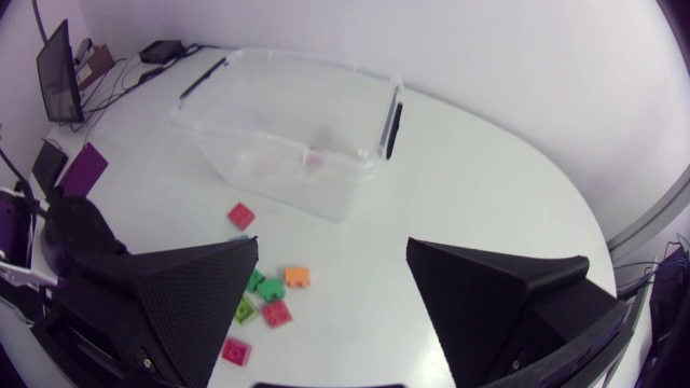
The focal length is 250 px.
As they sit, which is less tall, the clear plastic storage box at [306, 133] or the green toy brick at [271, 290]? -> The green toy brick.
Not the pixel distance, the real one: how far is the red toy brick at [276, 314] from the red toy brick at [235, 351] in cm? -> Around 8.2 centimeters.
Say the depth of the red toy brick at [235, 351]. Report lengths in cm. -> Around 24.6 centimeters.
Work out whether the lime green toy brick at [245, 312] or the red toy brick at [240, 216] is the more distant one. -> The red toy brick.
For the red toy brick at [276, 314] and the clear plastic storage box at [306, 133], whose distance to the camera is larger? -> The clear plastic storage box.
